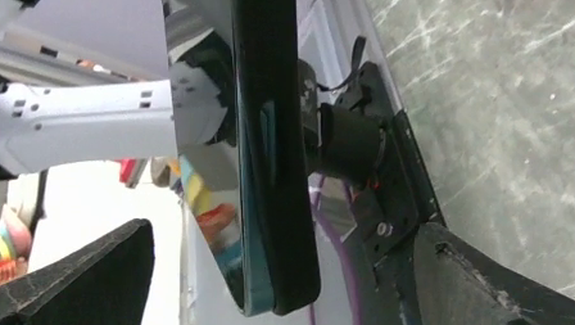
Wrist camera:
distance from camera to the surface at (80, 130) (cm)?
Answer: The camera sees the surface at (80, 130) at a depth of 43.9 cm.
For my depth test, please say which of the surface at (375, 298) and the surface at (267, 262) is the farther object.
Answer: Between the surface at (375, 298) and the surface at (267, 262), the greater distance from the camera belongs to the surface at (375, 298).
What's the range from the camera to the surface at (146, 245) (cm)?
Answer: The surface at (146, 245) sits 14.4 cm from the camera.
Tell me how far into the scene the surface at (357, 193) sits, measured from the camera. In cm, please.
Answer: Along the camera's viewing axis, the surface at (357, 193) is 50.9 cm out.
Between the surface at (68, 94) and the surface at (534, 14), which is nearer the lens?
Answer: Of the two, the surface at (534, 14) and the surface at (68, 94), the one nearest the camera is the surface at (534, 14).
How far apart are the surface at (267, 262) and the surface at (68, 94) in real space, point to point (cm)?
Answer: The distance from the surface at (267, 262) to the surface at (68, 94) is 37.0 cm.
